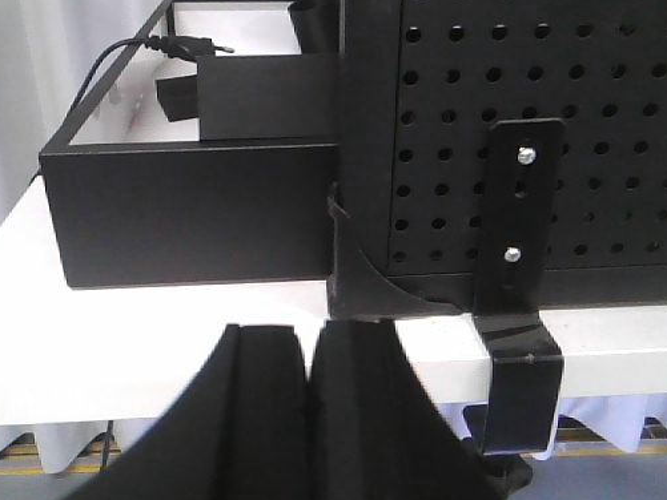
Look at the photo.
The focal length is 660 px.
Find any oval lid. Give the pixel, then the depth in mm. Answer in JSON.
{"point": null, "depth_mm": null}
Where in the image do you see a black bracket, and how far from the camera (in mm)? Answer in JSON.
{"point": [521, 295], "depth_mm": 295}
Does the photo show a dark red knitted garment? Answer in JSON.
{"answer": false}
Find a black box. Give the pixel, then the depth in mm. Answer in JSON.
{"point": [189, 209], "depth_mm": 298}
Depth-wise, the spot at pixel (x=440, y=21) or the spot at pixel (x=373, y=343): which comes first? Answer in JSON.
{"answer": "spot at pixel (x=373, y=343)"}
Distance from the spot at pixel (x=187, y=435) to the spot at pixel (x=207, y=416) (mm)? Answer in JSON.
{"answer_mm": 4}
